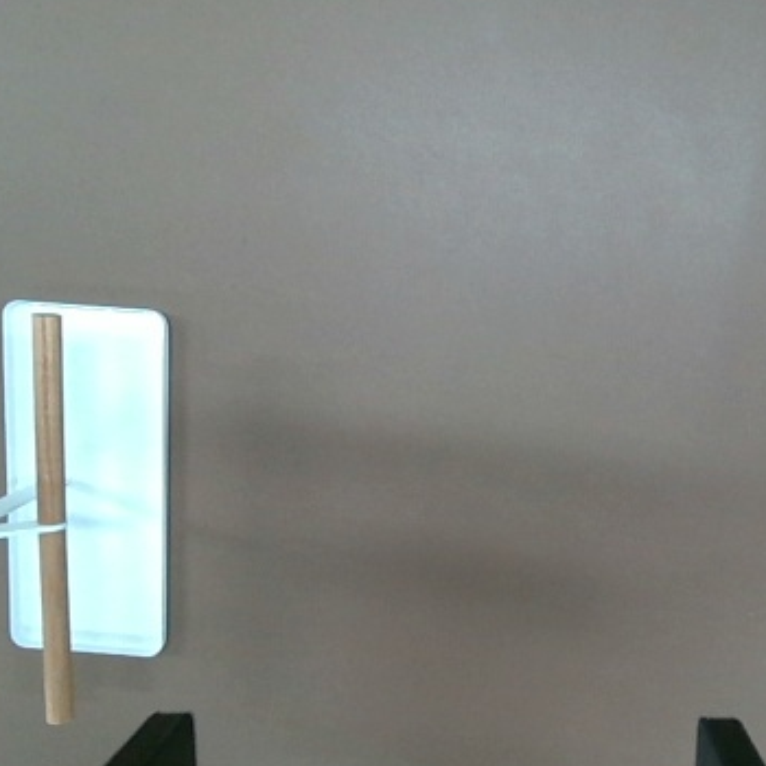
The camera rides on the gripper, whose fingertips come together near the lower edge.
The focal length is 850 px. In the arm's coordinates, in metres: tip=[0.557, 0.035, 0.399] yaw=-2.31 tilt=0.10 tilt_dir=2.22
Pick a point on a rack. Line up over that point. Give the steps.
Rack: at (44, 515)
Going straight down, the gripper lands at: (499, 394)
Error right in the picture ≈ -0.250 m
Error up in the picture ≈ -0.045 m
Picture right, in the arm's axes = (cos(yaw), sin(yaw)) = (cos(-2.31), sin(-2.31)) = (-0.674, -0.739)
Picture up, in the arm's axes = (-sin(yaw), cos(yaw)) = (0.739, -0.674)
Move = error right * picture right + error up * picture up = -0.250 * (-0.674, -0.739) + (-0.045) * (0.739, -0.674) = (0.135, 0.215) m
Target = tip + move = (0.557, 0.035) + (0.135, 0.215) = (0.692, 0.250) m
Length of the move = sqrt(0.135^2 + 0.215^2) = 0.254 m
Already lined up (within 0.02 m)? 0.254 >= 0.02, so no
